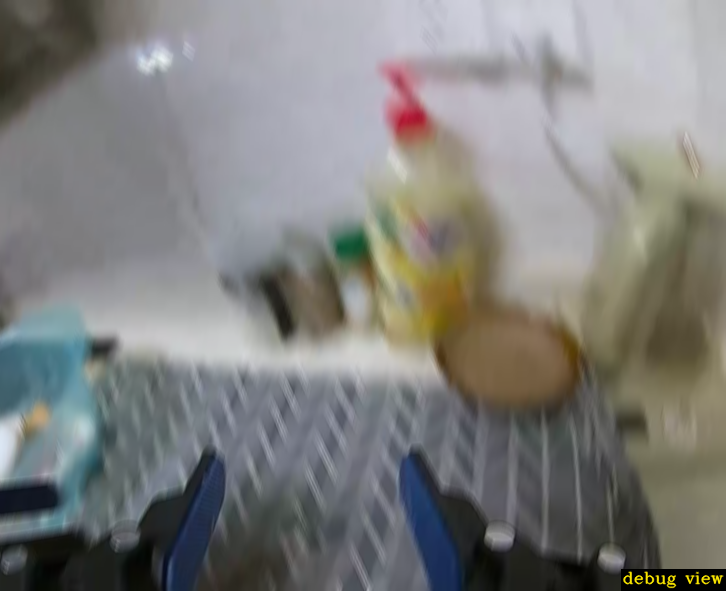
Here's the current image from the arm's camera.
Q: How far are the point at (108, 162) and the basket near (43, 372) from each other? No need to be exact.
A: Straight line: 30 cm.
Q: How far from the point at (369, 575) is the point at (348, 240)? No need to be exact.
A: 30 cm
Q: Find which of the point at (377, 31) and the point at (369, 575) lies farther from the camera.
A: The point at (377, 31), I'd say.
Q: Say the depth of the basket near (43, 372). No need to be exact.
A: Estimated at 41 cm.
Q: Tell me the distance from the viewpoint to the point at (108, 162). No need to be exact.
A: Its depth is about 43 cm.
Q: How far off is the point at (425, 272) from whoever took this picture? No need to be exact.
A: Depth: 35 cm.
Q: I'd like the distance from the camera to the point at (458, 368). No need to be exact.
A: Depth: 35 cm.
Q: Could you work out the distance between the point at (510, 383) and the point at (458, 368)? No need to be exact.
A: Around 5 cm, point to point.
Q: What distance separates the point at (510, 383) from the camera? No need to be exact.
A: About 35 cm.
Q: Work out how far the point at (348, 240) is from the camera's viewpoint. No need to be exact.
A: Estimated at 40 cm.
